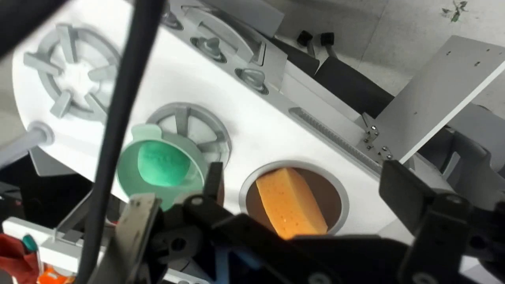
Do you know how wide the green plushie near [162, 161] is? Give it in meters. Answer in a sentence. That'd be about 0.062 metres.
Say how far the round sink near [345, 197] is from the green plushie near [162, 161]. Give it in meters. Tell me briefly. 0.259 metres or so.
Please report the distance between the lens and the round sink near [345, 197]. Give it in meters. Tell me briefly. Close to 0.418 metres.
